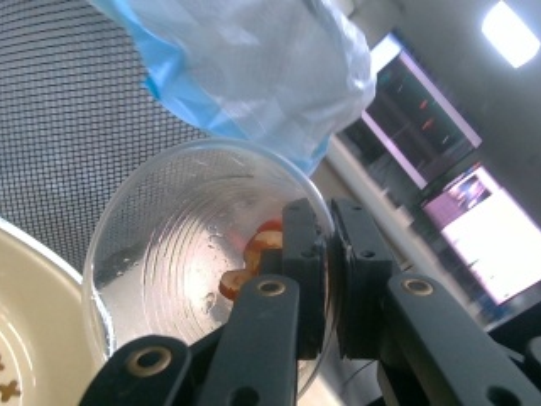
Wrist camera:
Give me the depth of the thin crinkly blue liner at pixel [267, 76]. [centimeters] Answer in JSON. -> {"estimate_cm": 17.5}
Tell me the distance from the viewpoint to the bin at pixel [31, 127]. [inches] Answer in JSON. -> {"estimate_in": 7.9}
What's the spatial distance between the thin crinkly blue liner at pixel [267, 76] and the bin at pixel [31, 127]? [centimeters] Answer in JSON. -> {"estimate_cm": 13.0}
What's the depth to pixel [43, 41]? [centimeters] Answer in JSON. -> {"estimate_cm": 17.9}
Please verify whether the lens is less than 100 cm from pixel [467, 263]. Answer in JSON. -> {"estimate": false}
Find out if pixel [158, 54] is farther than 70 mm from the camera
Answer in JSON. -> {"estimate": true}
